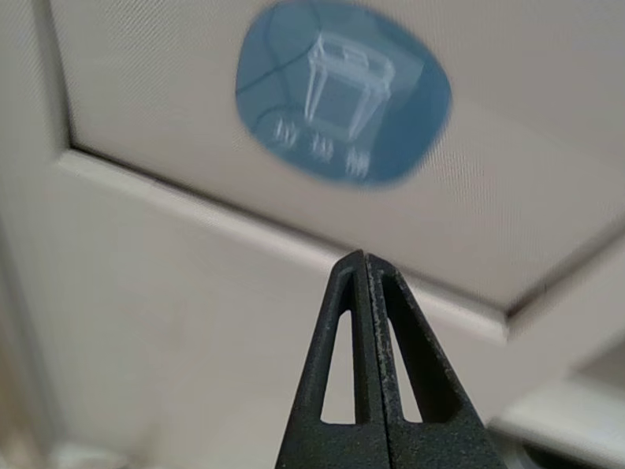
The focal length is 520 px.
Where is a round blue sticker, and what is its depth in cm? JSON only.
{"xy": [342, 85], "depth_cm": 21.9}
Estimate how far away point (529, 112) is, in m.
0.211
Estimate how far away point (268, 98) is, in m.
0.232
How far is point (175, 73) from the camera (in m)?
0.233
